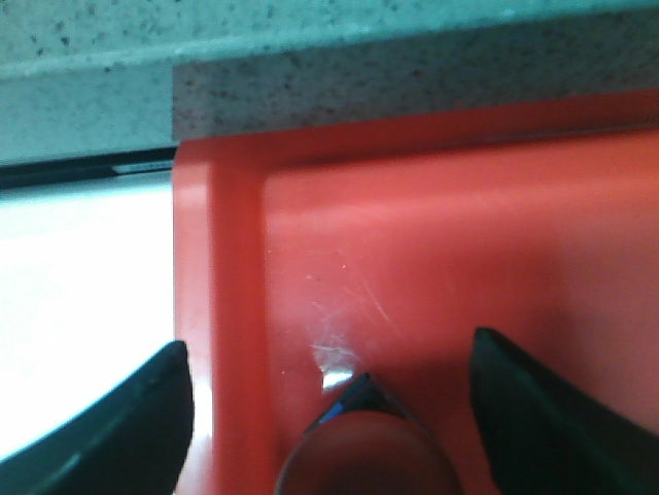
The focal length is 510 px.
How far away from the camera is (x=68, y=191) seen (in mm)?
200

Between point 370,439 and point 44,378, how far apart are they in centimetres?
14.1

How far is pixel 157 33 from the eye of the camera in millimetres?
102

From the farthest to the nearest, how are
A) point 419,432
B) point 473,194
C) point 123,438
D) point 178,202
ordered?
point 473,194
point 178,202
point 419,432
point 123,438

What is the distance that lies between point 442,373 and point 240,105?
0.360ft

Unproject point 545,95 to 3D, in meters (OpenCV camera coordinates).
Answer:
(0.057, -0.037, 0.134)

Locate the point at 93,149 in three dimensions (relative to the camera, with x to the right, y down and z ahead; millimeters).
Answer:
(-69, -25, 150)

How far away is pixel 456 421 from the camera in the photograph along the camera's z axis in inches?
6.65

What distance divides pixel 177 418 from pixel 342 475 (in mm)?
34

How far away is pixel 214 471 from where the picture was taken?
0.145 m

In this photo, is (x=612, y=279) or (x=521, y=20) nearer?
(x=521, y=20)

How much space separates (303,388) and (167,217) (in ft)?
0.269

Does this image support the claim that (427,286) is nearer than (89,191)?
Yes

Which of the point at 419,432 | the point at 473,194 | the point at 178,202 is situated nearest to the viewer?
the point at 419,432

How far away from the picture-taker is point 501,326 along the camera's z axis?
0.570 feet

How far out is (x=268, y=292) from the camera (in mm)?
182

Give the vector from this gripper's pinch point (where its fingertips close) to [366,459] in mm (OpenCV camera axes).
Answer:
(5, 11, -19)

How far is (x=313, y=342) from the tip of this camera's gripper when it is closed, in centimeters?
6.2

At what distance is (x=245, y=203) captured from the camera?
179 mm

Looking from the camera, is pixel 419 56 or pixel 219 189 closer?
pixel 419 56

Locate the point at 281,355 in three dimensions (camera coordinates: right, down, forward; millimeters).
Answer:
(-16, 42, 178)

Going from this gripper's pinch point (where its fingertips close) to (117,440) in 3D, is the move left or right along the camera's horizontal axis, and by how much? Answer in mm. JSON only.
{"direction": "left", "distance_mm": 34}

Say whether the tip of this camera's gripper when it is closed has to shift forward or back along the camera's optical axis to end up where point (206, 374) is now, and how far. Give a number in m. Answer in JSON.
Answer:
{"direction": "forward", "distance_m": 0.034}

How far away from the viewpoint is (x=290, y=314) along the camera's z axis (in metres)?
0.180

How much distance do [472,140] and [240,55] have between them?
10.0 centimetres

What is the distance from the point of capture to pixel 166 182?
0.197m

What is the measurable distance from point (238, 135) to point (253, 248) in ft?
0.154
